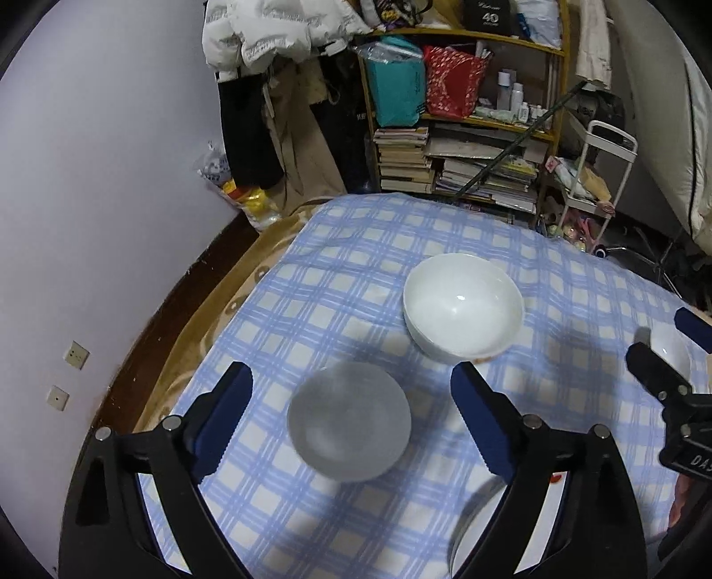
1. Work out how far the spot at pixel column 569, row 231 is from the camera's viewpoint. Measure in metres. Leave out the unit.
0.778
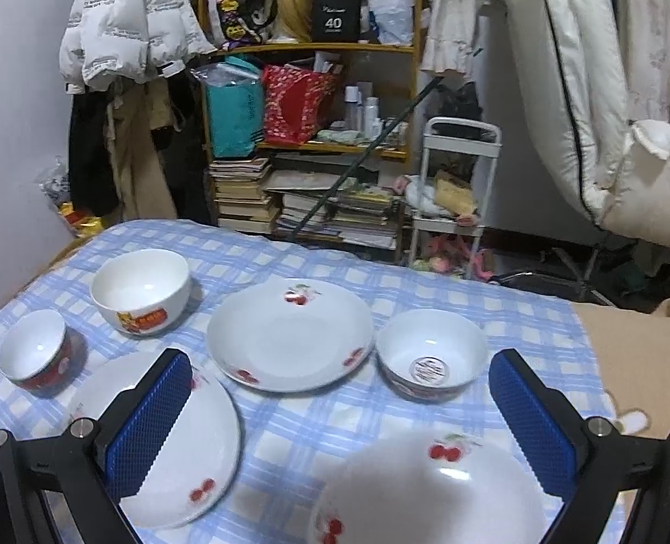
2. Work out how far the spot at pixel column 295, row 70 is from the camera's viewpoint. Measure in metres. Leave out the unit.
0.915
